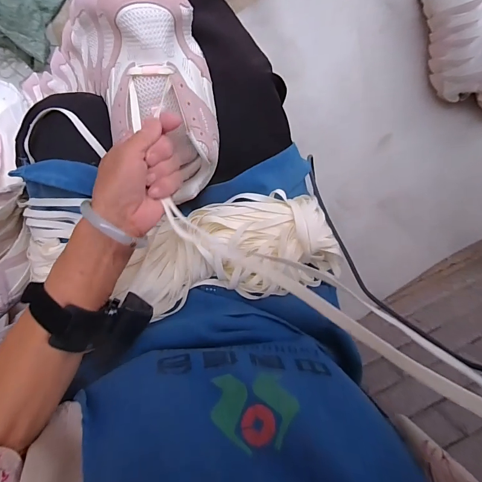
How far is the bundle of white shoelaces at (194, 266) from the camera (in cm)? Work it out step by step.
Endpoints: (29, 270), (339, 248)
Real span: about 35.5 cm
Span in pixels = sqrt((339 - 29)^2 + (270 - 248)^2) = 311 px
Focal length: about 340 px
Distance from the camera = focal length * real span / span in pixels = 340 * 35.5 / 311 = 38.8 cm
